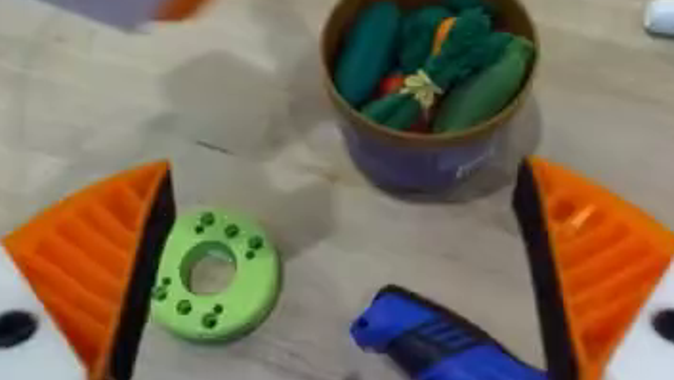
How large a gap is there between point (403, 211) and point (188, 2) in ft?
0.852

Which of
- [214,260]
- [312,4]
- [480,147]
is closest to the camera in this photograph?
[480,147]

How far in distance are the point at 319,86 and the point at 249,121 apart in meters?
0.062

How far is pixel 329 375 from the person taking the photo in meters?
0.450

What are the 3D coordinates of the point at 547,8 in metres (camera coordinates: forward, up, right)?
(0.570, 0.150, 0.173)

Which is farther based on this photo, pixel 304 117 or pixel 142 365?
pixel 304 117

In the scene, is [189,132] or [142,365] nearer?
[142,365]

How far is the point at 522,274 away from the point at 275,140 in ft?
0.659

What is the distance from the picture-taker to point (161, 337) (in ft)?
1.530

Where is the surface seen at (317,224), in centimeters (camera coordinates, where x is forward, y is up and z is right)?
(49.5, -2.4, -1.4)

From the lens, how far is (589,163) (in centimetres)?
50.6

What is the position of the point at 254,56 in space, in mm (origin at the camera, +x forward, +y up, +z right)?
(563, 109, -67)

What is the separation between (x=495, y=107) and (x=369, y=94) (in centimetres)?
8.1

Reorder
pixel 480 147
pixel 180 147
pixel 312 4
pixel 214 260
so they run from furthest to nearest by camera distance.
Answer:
pixel 312 4 > pixel 180 147 > pixel 214 260 > pixel 480 147

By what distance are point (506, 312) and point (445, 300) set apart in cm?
3.9

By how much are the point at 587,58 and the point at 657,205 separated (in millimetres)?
130

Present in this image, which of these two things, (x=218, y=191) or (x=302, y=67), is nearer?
(x=218, y=191)

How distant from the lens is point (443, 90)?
44.8 cm

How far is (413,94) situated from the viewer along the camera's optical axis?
440 millimetres

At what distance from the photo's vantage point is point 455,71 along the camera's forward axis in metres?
0.444

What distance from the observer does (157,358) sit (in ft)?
1.512

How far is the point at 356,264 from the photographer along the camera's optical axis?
48.1 cm

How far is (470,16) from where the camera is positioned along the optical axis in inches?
17.84
